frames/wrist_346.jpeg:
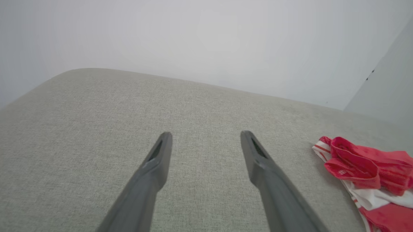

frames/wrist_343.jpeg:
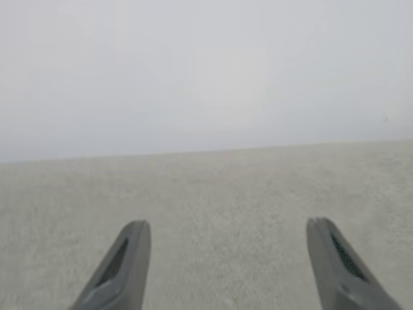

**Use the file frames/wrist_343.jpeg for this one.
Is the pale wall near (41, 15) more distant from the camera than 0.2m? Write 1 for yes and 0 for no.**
1

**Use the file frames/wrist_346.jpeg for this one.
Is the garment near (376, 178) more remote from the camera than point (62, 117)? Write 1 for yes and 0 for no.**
0

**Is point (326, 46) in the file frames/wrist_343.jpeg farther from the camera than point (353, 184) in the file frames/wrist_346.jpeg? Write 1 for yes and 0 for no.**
1

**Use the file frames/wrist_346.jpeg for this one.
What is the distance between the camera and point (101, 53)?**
About 0.573m

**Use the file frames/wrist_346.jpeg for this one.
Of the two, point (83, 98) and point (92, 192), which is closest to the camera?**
Point (92, 192)

